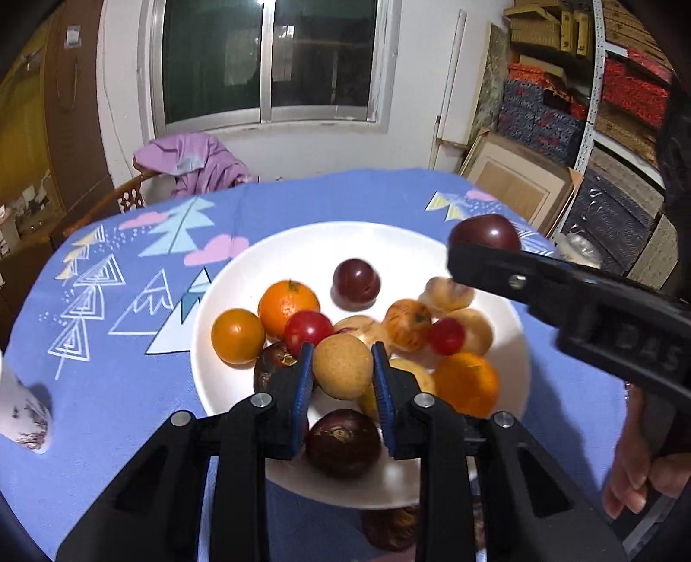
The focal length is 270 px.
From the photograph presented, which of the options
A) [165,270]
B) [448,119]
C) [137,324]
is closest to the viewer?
[137,324]

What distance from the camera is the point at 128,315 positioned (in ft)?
0.668

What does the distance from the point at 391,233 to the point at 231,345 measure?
0.641 feet

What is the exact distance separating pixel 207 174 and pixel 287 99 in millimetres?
614

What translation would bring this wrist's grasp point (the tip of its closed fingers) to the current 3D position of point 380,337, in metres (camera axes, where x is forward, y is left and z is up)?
(0.036, -0.025, 0.001)

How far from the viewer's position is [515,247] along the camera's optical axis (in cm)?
10.8

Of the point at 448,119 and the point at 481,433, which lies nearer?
the point at 481,433

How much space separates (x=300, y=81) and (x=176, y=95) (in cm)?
61.1

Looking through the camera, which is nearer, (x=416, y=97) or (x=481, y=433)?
(x=481, y=433)

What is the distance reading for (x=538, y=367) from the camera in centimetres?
19.4

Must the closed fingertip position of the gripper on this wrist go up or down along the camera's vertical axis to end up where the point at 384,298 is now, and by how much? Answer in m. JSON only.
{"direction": "up", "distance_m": 0.023}

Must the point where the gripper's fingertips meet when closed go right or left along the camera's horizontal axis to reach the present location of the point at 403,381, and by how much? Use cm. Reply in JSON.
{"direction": "right", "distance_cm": 2.4}

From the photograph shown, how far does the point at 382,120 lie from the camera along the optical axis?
3.781 feet

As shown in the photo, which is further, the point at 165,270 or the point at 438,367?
the point at 165,270

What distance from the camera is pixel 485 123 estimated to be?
1.157m

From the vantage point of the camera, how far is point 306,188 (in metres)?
0.401

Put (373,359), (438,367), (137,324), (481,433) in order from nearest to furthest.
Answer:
(481,433), (373,359), (438,367), (137,324)

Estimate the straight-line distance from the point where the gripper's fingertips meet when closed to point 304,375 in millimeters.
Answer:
38

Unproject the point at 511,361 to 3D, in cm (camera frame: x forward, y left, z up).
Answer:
(17.0, -13.1, -5.9)

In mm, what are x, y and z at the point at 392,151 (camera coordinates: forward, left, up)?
(1234, -265, 692)

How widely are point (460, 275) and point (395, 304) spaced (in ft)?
0.286

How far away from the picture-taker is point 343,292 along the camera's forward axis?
0.210 meters

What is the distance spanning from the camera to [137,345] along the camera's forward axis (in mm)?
182

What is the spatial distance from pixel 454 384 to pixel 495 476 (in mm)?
95

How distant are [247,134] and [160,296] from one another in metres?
1.065

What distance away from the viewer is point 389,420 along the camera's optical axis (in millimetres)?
77

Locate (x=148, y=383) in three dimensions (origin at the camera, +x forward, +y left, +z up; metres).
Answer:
(0.159, 0.153, -0.078)
